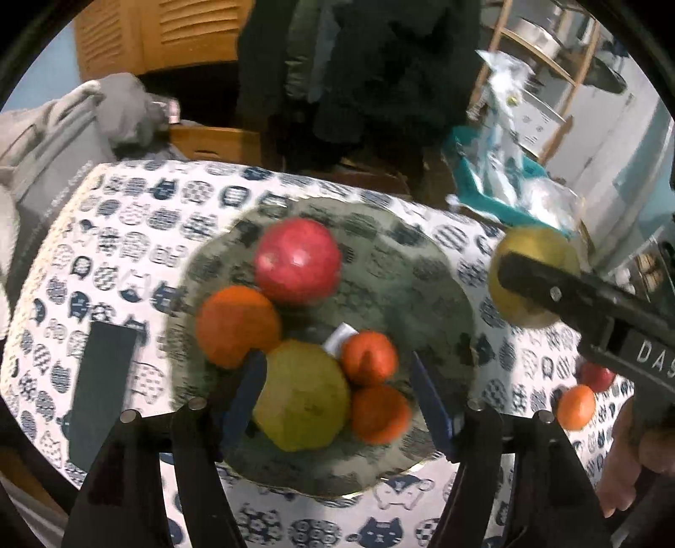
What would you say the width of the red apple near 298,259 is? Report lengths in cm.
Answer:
6.8
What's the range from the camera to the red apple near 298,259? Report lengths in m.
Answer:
0.187
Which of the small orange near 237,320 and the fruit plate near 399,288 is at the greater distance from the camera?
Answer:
fruit plate
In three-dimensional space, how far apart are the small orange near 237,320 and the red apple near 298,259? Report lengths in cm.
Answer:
6.2
